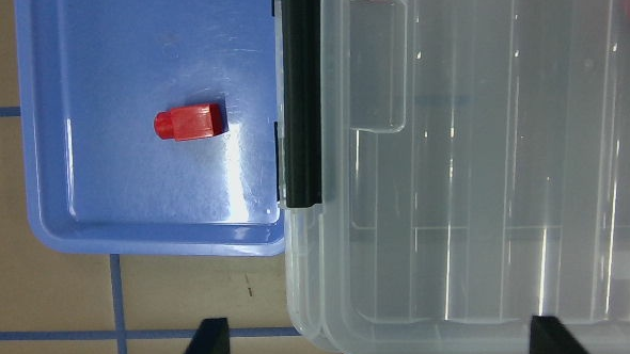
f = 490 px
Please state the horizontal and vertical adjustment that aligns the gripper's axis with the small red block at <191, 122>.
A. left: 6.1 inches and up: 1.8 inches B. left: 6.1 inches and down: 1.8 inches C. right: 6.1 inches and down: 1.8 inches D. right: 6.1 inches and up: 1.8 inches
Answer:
A
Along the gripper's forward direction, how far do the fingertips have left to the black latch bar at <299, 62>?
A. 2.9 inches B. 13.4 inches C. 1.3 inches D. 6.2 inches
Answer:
D
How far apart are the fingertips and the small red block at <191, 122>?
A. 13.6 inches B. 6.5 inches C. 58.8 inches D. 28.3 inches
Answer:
A
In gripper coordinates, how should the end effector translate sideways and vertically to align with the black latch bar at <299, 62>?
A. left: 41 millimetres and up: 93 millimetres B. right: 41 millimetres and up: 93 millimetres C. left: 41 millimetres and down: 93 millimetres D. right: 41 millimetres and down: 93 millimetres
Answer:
A
